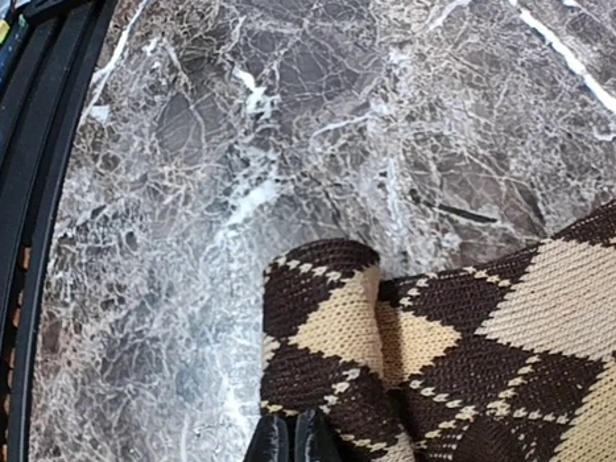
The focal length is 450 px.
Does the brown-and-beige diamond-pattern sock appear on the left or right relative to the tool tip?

right

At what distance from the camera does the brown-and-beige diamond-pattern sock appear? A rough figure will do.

88mm

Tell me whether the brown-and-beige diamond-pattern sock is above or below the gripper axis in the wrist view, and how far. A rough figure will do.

13mm up

